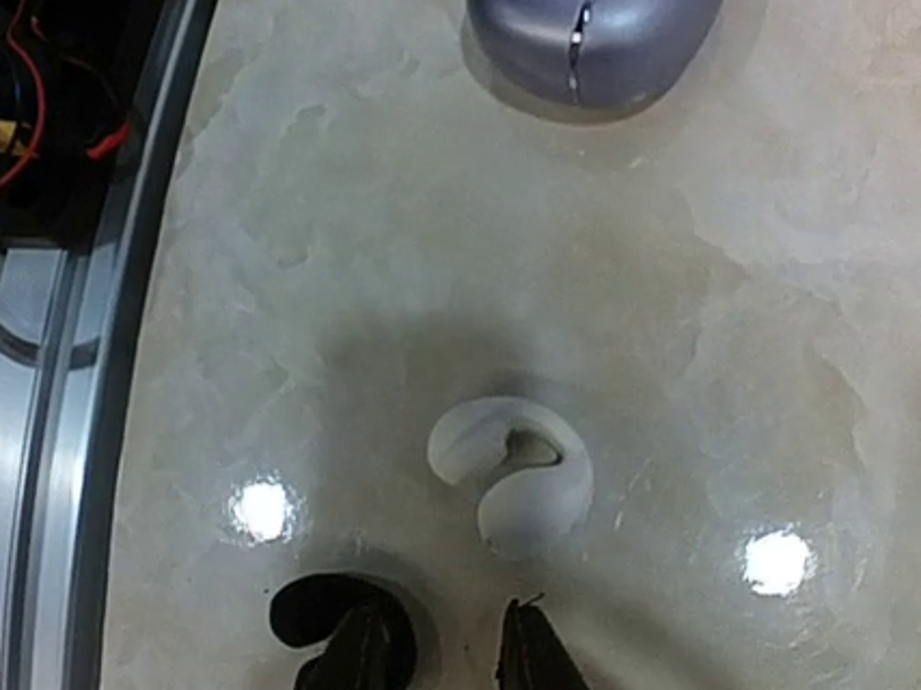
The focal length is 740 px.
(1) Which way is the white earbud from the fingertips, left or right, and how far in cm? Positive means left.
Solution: -1.4
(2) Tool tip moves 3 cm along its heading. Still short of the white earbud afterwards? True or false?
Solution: false
